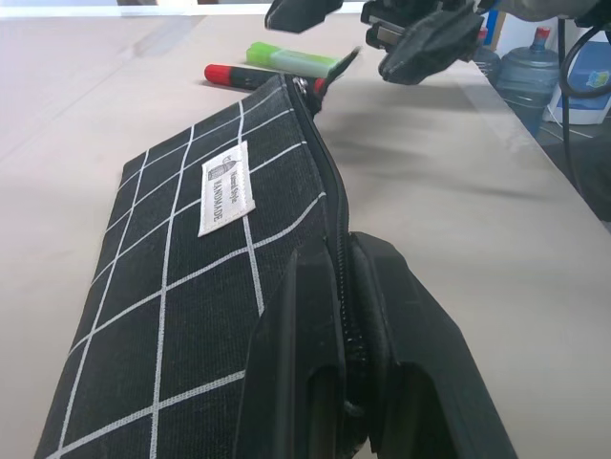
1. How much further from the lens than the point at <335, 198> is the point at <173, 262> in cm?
Something like 4.4 cm.
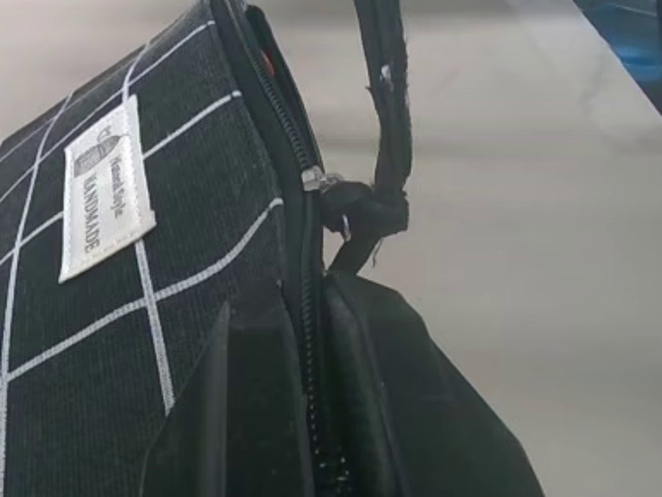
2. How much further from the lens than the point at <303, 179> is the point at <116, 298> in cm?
Something like 2.2 cm.
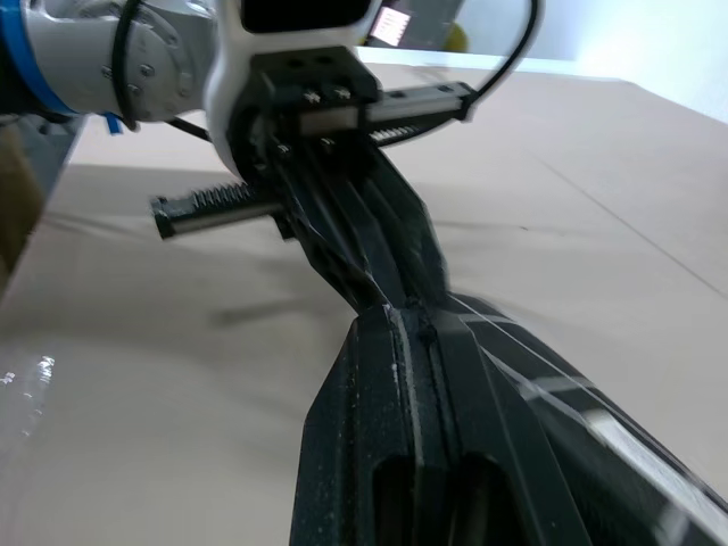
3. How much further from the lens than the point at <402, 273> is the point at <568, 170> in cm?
Something like 30.8 cm.
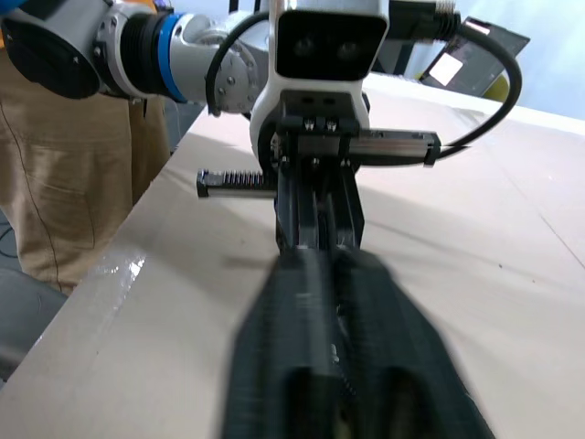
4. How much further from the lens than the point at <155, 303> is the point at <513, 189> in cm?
Something like 21.2 cm.
